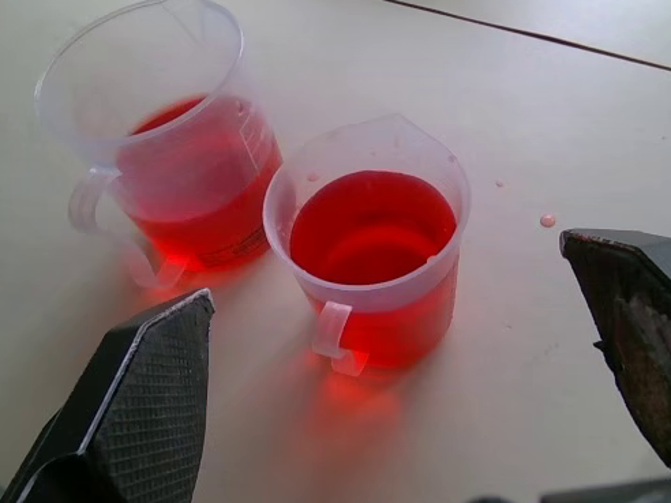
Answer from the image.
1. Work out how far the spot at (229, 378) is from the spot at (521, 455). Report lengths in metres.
0.131
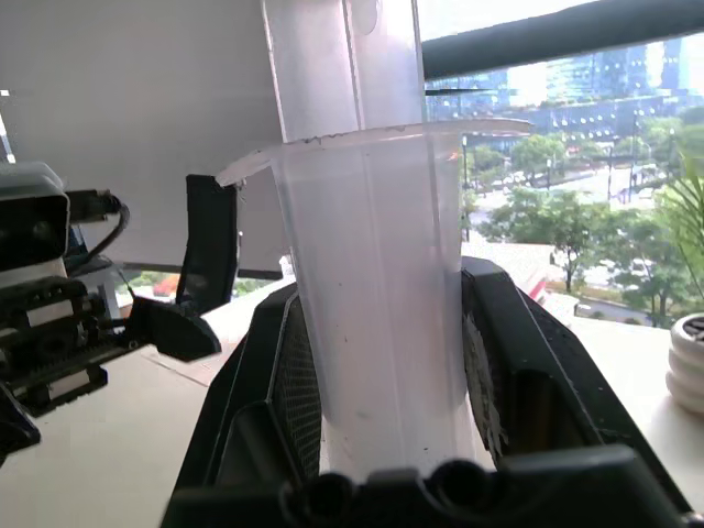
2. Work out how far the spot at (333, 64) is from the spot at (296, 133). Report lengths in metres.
0.014
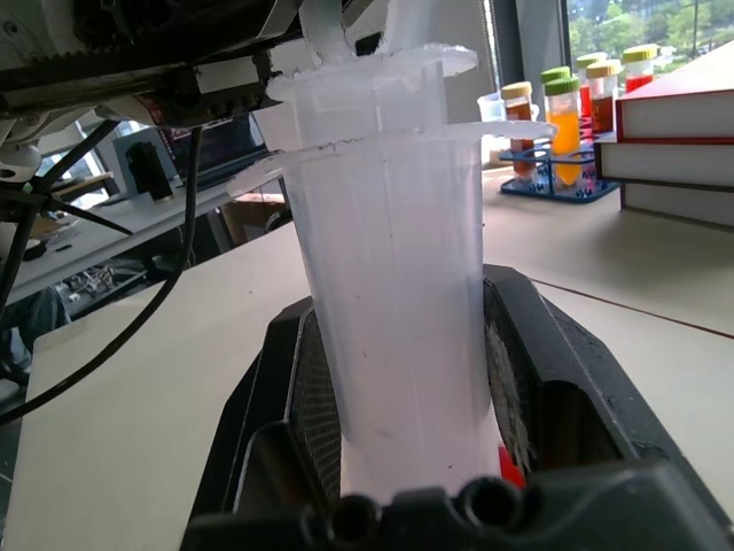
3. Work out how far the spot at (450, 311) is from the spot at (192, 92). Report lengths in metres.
0.080
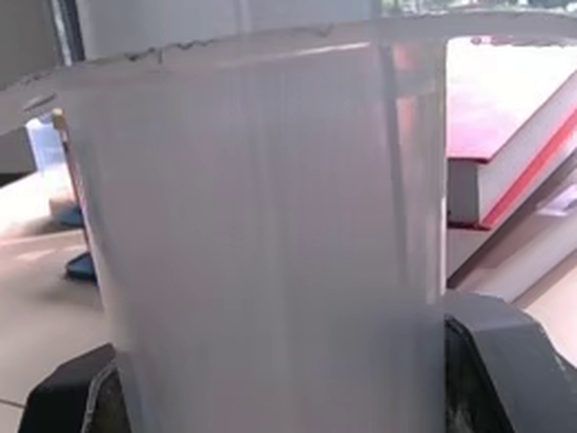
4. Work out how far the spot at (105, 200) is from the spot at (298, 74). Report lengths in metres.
0.021
